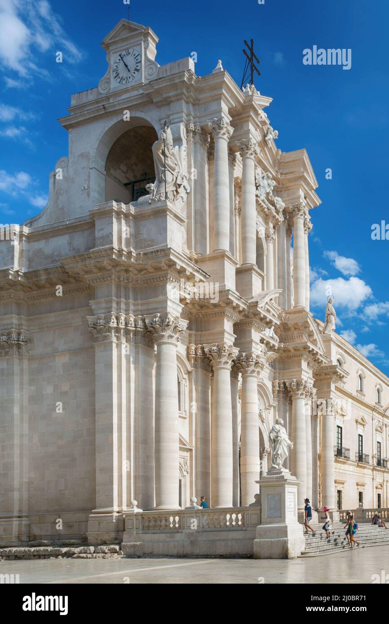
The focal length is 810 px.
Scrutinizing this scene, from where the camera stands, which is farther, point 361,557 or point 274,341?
point 274,341

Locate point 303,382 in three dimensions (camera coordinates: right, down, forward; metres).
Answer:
(5.22, 3.35, 38.69)

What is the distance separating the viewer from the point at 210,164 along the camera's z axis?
33656 millimetres

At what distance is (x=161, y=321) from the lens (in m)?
27.1

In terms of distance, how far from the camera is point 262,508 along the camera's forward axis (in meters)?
23.2

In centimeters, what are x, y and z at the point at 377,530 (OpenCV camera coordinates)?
(813, 972, 3600)

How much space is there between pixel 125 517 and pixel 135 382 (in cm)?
454

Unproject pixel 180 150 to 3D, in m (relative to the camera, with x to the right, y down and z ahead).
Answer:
(-0.53, -6.29, 31.58)

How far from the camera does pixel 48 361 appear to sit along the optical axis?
2966cm

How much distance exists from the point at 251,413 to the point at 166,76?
14158mm

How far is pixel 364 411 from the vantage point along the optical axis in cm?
6153

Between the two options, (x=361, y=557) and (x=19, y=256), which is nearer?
(x=361, y=557)

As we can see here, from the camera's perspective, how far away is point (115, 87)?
3478 cm

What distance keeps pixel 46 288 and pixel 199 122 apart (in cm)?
963

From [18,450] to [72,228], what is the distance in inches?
328

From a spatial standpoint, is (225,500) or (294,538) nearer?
(294,538)

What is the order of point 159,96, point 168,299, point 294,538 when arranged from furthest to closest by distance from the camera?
point 159,96 > point 168,299 > point 294,538

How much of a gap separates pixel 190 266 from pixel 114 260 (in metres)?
2.70

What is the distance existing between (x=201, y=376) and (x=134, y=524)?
766 cm

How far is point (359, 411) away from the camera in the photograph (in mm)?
59906

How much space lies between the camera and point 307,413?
134 ft

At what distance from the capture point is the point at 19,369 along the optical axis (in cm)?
2983

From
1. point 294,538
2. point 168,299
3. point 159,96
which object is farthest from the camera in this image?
point 159,96
